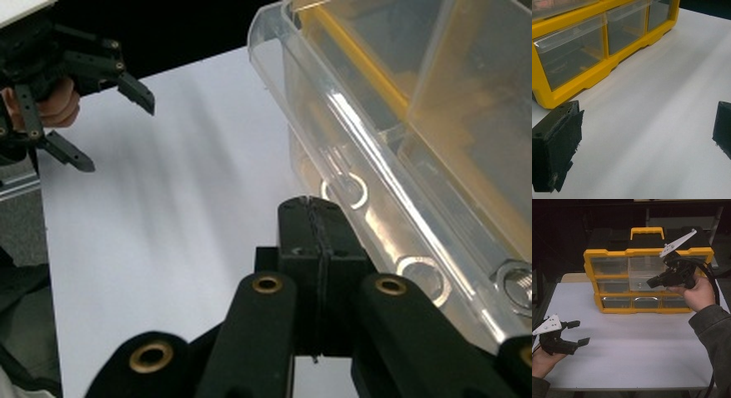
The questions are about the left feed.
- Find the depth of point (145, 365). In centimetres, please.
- Its depth is about 5.5 cm.
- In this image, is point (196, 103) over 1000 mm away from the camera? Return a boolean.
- false
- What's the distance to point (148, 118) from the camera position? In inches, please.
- Close to 19.4 in.
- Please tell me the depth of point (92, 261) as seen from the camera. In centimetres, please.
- Point (92, 261) sits about 39.0 cm away.
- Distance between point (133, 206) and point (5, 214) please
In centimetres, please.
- Estimated: 97.4 cm.
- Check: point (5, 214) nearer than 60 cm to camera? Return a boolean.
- false
